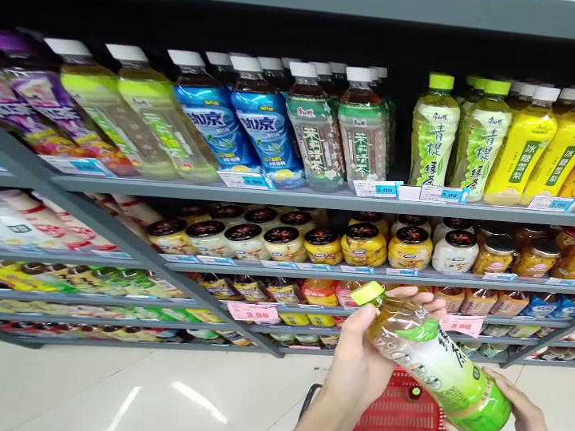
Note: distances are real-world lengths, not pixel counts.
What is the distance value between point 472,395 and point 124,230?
30.07 inches

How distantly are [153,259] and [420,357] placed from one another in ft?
2.414

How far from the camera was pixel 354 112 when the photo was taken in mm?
344

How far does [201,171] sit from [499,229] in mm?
606

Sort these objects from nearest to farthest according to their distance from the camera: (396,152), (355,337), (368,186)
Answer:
1. (355,337)
2. (368,186)
3. (396,152)

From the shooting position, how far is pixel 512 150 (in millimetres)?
277

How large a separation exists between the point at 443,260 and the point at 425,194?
9.91 inches

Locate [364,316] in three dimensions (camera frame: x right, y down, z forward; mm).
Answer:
(54, 110, 201)

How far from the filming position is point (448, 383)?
179 millimetres

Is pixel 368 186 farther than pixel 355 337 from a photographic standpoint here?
Yes

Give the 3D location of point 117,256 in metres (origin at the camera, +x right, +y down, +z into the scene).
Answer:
(-0.357, 0.138, 0.858)

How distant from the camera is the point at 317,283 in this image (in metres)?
0.778

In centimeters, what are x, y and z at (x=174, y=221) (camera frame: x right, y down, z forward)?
(-23.0, 2.5, 78.3)

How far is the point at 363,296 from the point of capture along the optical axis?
230 mm

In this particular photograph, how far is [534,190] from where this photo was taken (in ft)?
0.970

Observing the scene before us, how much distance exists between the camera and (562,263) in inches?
15.15

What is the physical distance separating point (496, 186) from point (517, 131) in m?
0.106

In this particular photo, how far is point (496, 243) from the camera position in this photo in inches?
16.45

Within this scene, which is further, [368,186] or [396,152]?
[396,152]

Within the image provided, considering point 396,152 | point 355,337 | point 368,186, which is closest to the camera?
point 355,337

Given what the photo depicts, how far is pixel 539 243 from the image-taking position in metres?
0.392

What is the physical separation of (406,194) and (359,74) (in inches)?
8.18

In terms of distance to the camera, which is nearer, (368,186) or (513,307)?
(368,186)
